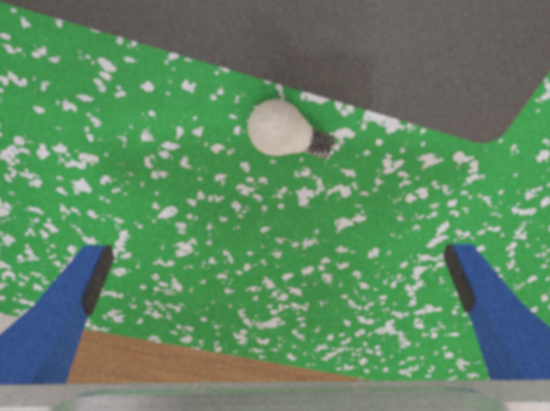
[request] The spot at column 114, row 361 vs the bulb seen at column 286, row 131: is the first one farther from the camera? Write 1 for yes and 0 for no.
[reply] 1
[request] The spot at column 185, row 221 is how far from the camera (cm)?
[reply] In this image, the depth of the spot at column 185, row 221 is roughly 24.6 cm.
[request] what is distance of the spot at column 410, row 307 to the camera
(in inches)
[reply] The range from the camera to the spot at column 410, row 307 is 11.5 in.
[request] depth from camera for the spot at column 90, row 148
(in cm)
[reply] From the lens, the spot at column 90, row 148 is about 21.5 cm away.
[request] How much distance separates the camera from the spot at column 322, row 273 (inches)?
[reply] The camera is separated from the spot at column 322, row 273 by 10.7 in.
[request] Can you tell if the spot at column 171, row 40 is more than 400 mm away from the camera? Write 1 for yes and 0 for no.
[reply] 0
